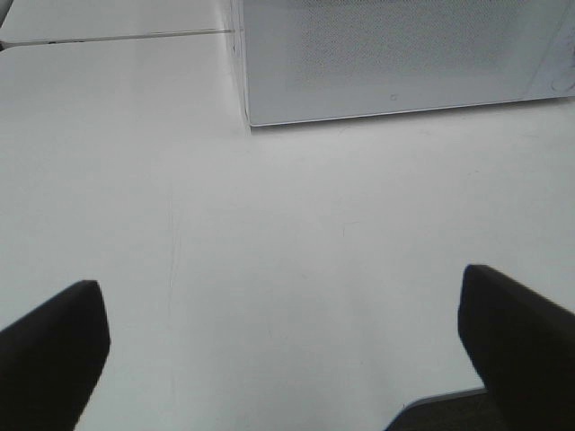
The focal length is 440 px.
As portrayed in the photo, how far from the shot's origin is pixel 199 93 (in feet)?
1.949

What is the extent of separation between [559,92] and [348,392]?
18.21 inches

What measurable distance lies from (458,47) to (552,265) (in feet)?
0.803

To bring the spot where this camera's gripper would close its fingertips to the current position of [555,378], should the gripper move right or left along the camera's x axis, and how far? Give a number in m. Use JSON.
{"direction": "right", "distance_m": 0.051}

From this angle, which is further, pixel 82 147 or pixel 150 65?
pixel 150 65

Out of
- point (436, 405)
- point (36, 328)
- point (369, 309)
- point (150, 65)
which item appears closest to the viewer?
point (36, 328)

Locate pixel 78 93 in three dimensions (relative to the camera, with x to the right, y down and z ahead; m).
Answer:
(-0.276, -0.136, 0.595)

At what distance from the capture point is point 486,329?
0.109 metres

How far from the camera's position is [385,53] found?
477mm

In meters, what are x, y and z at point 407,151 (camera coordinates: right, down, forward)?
(0.142, -0.052, 0.520)

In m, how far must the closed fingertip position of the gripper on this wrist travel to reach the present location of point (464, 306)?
0.048

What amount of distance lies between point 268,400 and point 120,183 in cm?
28.1

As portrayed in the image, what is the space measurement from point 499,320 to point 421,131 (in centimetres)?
46.6

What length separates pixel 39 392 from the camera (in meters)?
0.090

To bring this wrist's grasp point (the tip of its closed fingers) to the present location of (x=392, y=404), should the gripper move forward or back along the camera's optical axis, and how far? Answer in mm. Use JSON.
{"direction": "forward", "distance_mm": 221}

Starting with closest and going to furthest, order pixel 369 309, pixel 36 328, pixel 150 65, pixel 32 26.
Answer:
pixel 36 328 < pixel 369 309 < pixel 150 65 < pixel 32 26

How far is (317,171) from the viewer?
1.631ft

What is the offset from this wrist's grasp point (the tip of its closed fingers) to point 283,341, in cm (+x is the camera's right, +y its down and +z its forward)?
(-0.2, 9.1, 25.3)

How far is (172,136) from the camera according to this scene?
1.773 feet

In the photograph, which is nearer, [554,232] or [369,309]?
[369,309]

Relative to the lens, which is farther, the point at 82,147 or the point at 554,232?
the point at 82,147

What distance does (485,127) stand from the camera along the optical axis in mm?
546

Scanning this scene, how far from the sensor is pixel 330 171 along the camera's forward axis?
49.7 cm

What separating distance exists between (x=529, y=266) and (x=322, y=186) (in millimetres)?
214

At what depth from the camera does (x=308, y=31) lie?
0.443 m

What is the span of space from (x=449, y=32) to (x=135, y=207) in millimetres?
379

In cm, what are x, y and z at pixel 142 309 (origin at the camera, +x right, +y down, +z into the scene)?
(-12.6, 10.0, 39.3)
